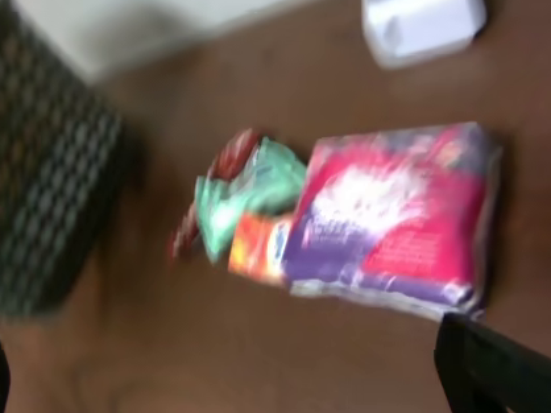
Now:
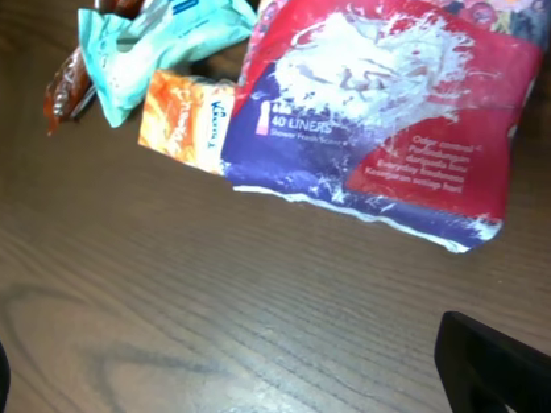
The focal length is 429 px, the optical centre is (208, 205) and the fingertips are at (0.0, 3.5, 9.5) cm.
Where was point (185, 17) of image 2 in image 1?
[263, 178]
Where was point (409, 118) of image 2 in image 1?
[397, 219]
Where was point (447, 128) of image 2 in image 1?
[422, 223]
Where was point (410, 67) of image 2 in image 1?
[395, 190]
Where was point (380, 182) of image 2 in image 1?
[384, 263]
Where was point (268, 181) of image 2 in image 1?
[312, 272]
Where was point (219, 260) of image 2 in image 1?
[283, 350]
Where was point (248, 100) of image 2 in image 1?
[299, 220]
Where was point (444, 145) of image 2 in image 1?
[422, 234]
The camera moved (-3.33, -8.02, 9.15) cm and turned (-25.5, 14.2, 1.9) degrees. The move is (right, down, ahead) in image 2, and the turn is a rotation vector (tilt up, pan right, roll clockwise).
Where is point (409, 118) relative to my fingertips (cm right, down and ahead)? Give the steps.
Match in image 1: (397, 219)
Lens distortion: small
With the camera's turn undone = (397, 219) rotated by (25.5, -14.2, -1.9) degrees = (287, 18)
Disparity in x = 287 - 409 = -122 px
Pixels from centre = 287 - 208 = 79 px
Depth = (focal length * move right - pixels from centre * move ahead) / disparity = (429 * (-3.33) - 79 * 9.15) / (-122) = (-1428.57 - 722.85) / (-122) = -2151.42 / (-122) = 17.6 cm
Right of the camera = (x - centre x) * depth / focal length = (409 - 208) * 17.6 / 429 = 8.2 cm
Down from the camera = (y - centre y) * depth / focal length = (118 - 205) * 17.6 / 429 = -3.6 cm
From the fingertips = (right, down, depth) - fingertips = (8.2, -3.6, 17.6) - (0.0, 3.5, 9.5) = (8.2, -7.1, 8.1) cm
Would the fingertips close on that exact spot? no
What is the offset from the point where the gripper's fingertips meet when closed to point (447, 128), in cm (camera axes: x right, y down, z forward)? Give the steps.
Match in image 1: (422, 223)
Lens distortion: small
With the camera's turn undone = (422, 223) rotated by (25.5, -14.2, -1.9) degrees = (310, 23)
Disparity in x = 310 - 447 = -137 px
Pixels from centre = 310 - 208 = 102 px
Depth = (focal length * move right - pixels from centre * move ahead) / disparity = (429 * (-3.33) - 102 * 9.15) / (-137) = (-1428.57 - 933.3) / (-137) = -2361.87 / (-137) = 17.2 cm
Right of the camera = (x - centre x) * depth / focal length = (447 - 208) * 17.2 / 429 = 9.6 cm
Down from the camera = (y - centre y) * depth / focal length = (128 - 205) * 17.2 / 429 = -3.1 cm
From the fingertips = (right, down, depth) - fingertips = (9.6, -3.1, 17.2) - (0.0, 3.5, 9.5) = (9.6, -6.6, 7.7) cm
Would the fingertips close on that exact spot? no
